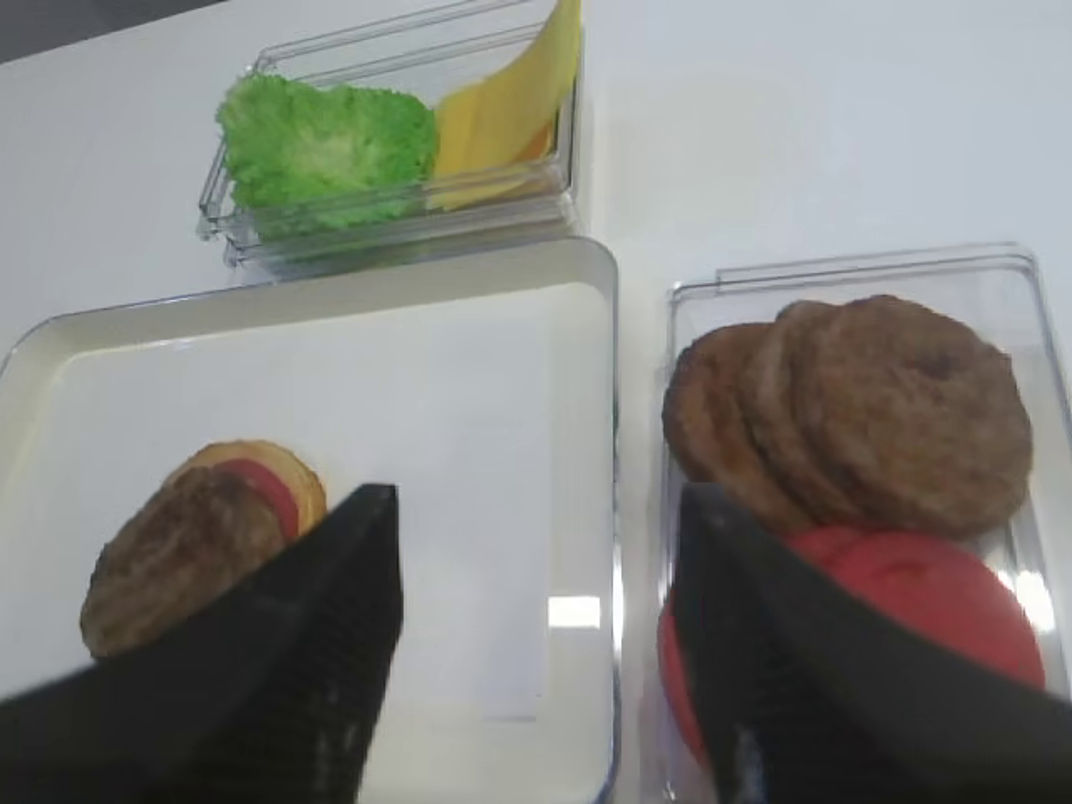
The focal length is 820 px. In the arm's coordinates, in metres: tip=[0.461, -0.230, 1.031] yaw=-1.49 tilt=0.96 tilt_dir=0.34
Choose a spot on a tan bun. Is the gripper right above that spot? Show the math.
Tan bun: at (280, 461)
Going straight down, the gripper lands at: (732, 730)
Offset right in the picture ≈ -0.192 m
Offset up in the picture ≈ 0.122 m
Picture right, in the arm's axes = (cos(yaw), sin(yaw)) = (cos(-1.49), sin(-1.49)) = (0.081, -0.997)
Picture up, in the arm's axes = (-sin(yaw), cos(yaw)) = (0.997, 0.081)
Move = offset right * picture right + offset up * picture up = -0.192 * (0.081, -0.997) + 0.122 * (0.997, 0.081) = (0.106, 0.201) m
Target = tip + move = (0.461, -0.230) + (0.106, 0.201) = (0.567, -0.029) m
Length of the move = sqrt(0.106^2 + 0.201^2) = 0.227 m
Lined up (within 0.02 m)? 0.227 >= 0.02, so no
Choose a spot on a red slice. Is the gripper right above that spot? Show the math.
Red slice: at (913, 577)
Going straight down, the gripper lands at: (732, 730)
Offset right in the picture ≈ 0.068 m
Offset up in the picture ≈ 0.042 m
Picture right, in the arm's axes = (cos(yaw), sin(yaw)) = (cos(-1.49), sin(-1.49)) = (0.081, -0.997)
Picture up, in the arm's axes = (-sin(yaw), cos(yaw)) = (0.997, 0.081)
Move = offset right * picture right + offset up * picture up = 0.068 * (0.081, -0.997) + 0.042 * (0.997, 0.081) = (0.047, -0.064) m
Target = tip + move = (0.461, -0.230) + (0.047, -0.064) = (0.508, -0.294) m
Length of the move = sqrt(0.047^2 + (-0.064)^2) = 0.079 m
Lined up (within 0.02 m)? 0.079 >= 0.02, so no
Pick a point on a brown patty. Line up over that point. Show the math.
Brown patty: at (910, 409)
Going straight down, the gripper lands at: (732, 730)
Offset right in the picture ≈ 0.078 m
Offset up in the picture ≈ 0.096 m
Picture right, in the arm's axes = (cos(yaw), sin(yaw)) = (cos(-1.49), sin(-1.49)) = (0.081, -0.997)
Picture up, in the arm's axes = (-sin(yaw), cos(yaw)) = (0.997, 0.081)
Move = offset right * picture right + offset up * picture up = 0.078 * (0.081, -0.997) + 0.096 * (0.997, 0.081) = (0.102, -0.070) m
Target = tip + move = (0.461, -0.230) + (0.102, -0.070) = (0.563, -0.300) m
Length of the move = sqrt(0.102^2 + (-0.070)^2) = 0.124 m
Lined up to begin with (within 0.02 m)? 0.124 >= 0.02, so no
